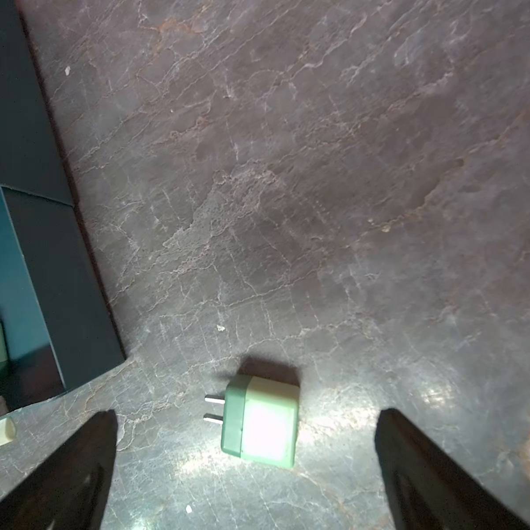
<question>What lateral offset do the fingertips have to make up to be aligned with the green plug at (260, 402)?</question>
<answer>Right by 0.010 m</answer>
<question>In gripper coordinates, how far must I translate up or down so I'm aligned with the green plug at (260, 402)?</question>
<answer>Down by 0.064 m</answer>
